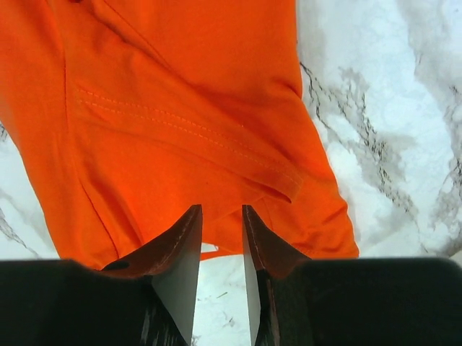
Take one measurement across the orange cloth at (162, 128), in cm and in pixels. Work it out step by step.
Actual size: about 20.7 cm
Edge pixels: (11, 135), (311, 122)
Apparent size = sqrt((311 - 11)^2 + (135 - 122)^2) = 300 px
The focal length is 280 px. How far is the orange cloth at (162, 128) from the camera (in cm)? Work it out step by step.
Depth = focal length * actual size / apparent size = 280 * 20.7 / 300 = 19.3 cm
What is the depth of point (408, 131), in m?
0.191
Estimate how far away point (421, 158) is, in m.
0.198
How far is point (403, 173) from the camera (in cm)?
20.4
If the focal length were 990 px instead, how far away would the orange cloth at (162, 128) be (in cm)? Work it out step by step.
Depth = focal length * actual size / apparent size = 990 * 20.7 / 300 = 68.3 cm
